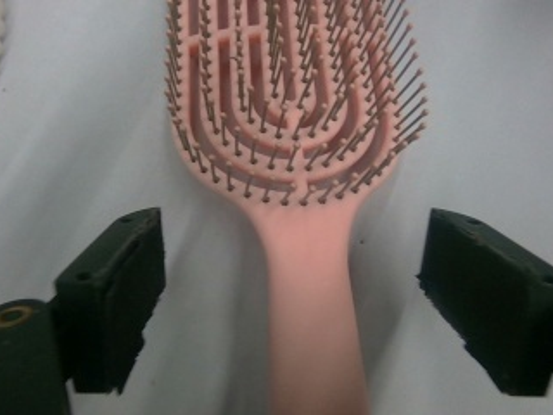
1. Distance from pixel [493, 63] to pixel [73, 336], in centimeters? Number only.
15.2
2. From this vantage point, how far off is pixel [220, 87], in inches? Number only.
4.4
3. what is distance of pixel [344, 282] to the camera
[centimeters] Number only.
9.3
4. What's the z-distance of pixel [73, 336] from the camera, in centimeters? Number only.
6.2
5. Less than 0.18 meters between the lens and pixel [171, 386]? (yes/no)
Yes.
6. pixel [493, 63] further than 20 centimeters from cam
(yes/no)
No.
